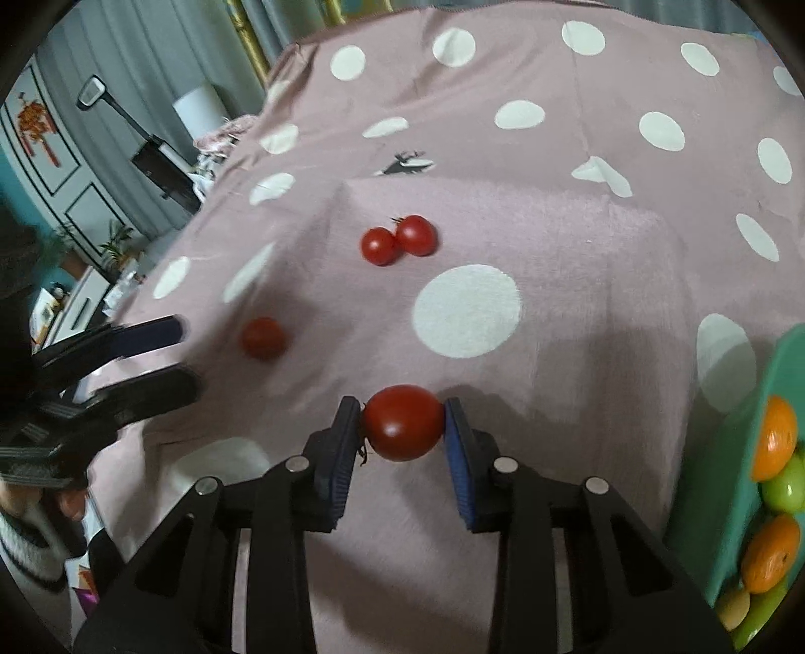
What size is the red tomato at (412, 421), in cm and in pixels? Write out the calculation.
Physical span ~ 2.9 cm
Edges: (364, 428), (444, 417)
Apparent span = sqrt((444 - 364)**2 + (428 - 417)**2) = 81 px
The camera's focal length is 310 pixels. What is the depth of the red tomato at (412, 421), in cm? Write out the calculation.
Depth = focal length * physical span / apparent span = 310 * 2.9 / 81 = 11.1 cm
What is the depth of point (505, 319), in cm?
17.6
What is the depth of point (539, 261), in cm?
18.6
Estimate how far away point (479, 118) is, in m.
0.34
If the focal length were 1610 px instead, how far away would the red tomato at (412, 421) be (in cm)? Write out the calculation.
Depth = focal length * physical span / apparent span = 1610 * 2.9 / 81 = 57.6 cm
